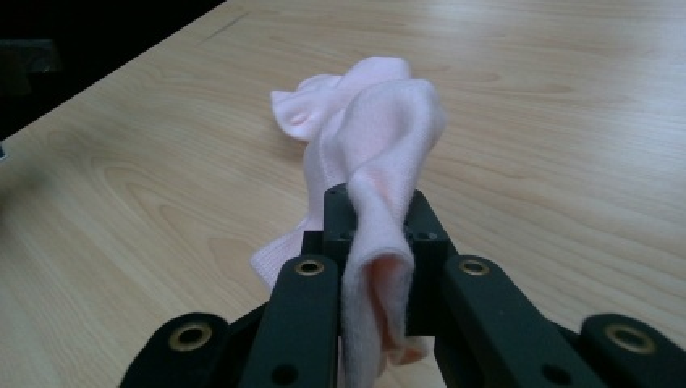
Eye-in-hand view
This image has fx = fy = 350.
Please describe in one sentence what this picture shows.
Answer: A black robotic gripper grasps a crumpled, pale pink knitted fabric item resembling a sock above a light wooden tabletop.
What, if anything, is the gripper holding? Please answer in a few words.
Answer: A pale pink sock-like cloth
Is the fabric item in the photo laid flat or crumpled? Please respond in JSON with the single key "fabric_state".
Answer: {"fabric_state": "crumpled"}
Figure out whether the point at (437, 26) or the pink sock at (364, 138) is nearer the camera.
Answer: The pink sock at (364, 138).
